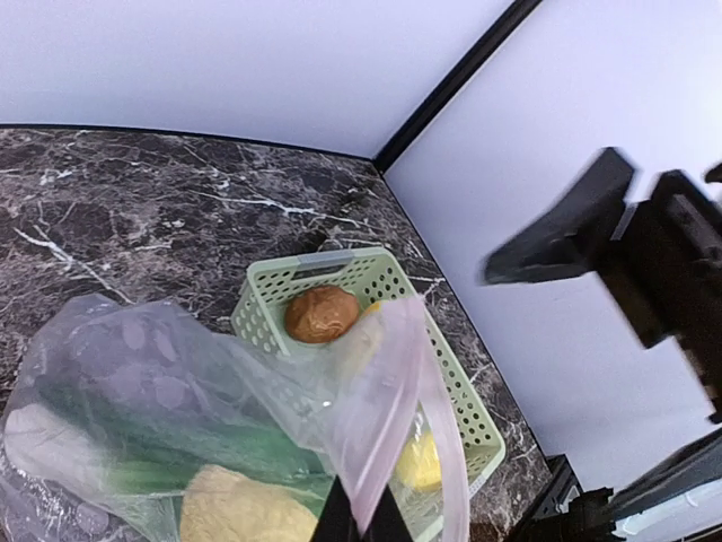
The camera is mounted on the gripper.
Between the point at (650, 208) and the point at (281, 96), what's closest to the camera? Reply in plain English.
The nearer one is the point at (650, 208).
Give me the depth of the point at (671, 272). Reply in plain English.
The depth is 133 millimeters.
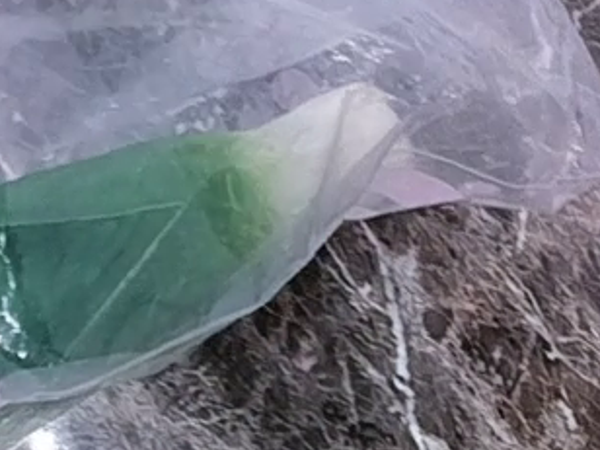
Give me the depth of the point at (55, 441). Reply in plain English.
The depth is 320 millimeters.
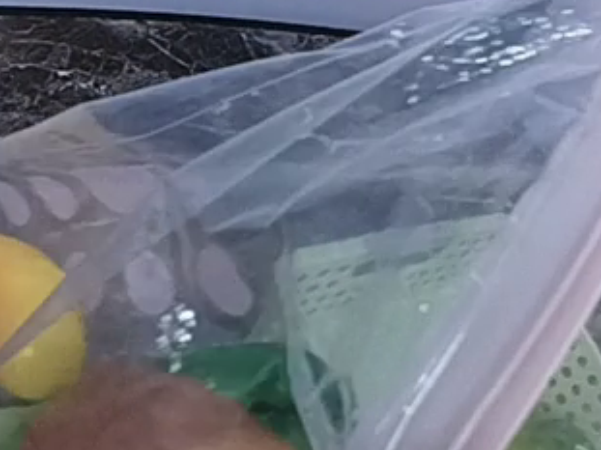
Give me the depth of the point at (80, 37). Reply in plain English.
The depth is 494 millimeters.
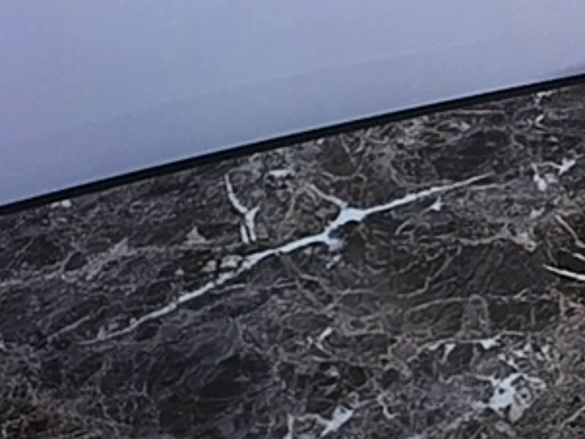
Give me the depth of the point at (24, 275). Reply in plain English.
The depth is 438 millimeters.
